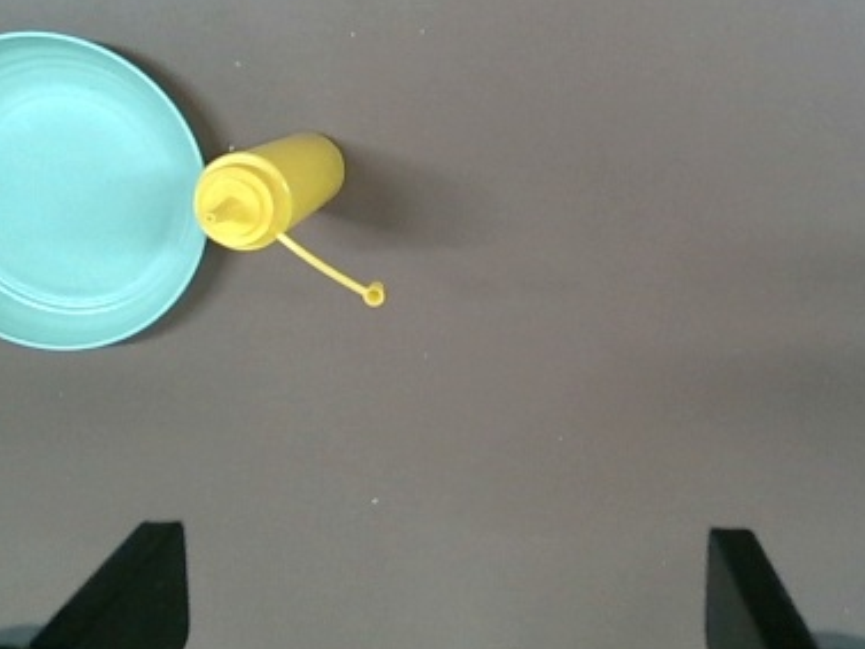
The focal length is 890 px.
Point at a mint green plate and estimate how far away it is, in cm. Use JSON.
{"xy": [42, 189], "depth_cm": 56.0}
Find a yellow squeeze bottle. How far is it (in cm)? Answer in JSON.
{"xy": [271, 193], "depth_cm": 41.2}
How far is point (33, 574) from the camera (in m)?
0.619
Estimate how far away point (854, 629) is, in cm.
62.6
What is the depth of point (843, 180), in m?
0.563
